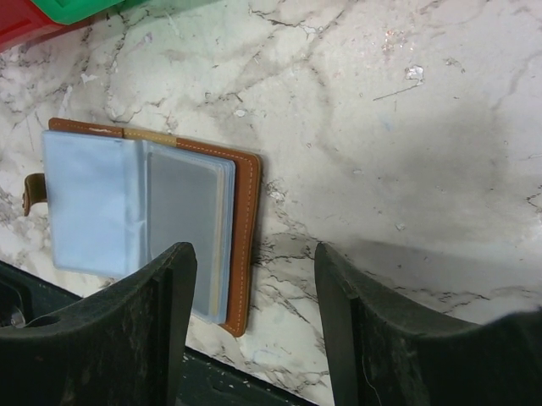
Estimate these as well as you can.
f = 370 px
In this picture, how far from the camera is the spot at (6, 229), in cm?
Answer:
36.6
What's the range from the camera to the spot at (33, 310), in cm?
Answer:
37.2
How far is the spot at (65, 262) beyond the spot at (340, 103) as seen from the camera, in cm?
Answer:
9.1
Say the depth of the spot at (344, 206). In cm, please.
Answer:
16.2
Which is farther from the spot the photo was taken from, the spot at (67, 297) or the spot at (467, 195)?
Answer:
spot at (67, 297)
